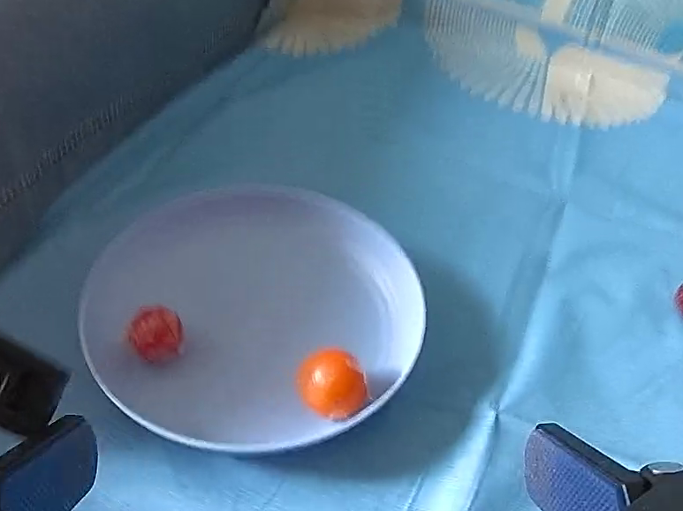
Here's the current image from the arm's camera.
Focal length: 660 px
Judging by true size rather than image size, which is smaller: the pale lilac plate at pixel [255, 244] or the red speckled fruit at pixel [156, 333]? the red speckled fruit
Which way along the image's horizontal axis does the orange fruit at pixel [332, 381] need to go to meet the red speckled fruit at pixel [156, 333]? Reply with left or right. left
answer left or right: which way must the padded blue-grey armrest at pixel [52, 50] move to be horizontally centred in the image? right
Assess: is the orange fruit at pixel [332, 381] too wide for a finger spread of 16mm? yes
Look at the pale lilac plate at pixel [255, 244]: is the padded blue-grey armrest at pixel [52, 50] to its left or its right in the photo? left
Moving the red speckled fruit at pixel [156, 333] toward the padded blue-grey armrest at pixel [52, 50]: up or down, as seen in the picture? up
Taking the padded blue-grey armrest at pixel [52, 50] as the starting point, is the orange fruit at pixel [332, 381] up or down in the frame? down
